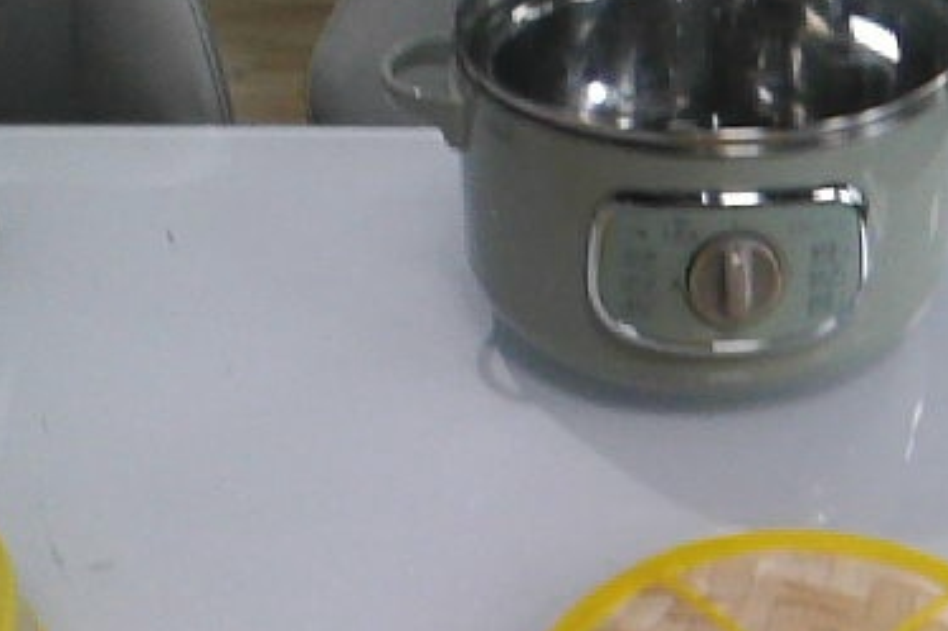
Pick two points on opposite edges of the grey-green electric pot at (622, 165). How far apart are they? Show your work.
Physical size ≈ 24.7 cm
Opposite edges: (454, 28), (938, 261)
Size in the image = √((938 − 454)² + (261 − 28)²) = 537 px
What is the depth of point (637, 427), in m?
0.584
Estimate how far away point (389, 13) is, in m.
0.851
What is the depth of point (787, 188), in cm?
50.3
